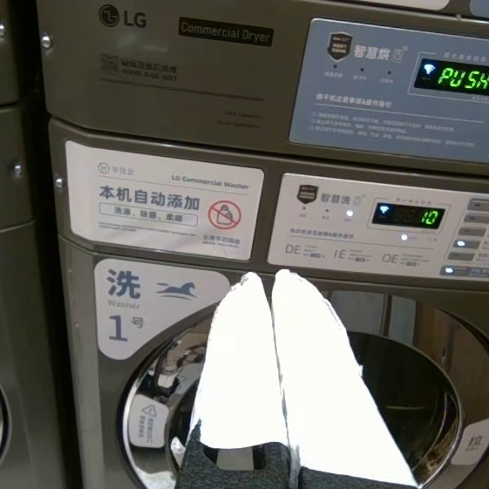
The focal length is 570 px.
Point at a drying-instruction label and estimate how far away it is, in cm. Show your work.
Position in the image: (160, 203)
Edge pixels: (69, 189), (255, 217)
Size in pixels = √((255 − 69)² + (217 − 189)²) = 188 px
True size ≈ 18.7 cm
Distance = focal length × true size ÷ size in pixels = 570 × 18.7 ÷ 188 = 56.7 cm
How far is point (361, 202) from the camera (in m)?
0.550
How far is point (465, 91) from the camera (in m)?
0.481
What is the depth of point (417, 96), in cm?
48.3
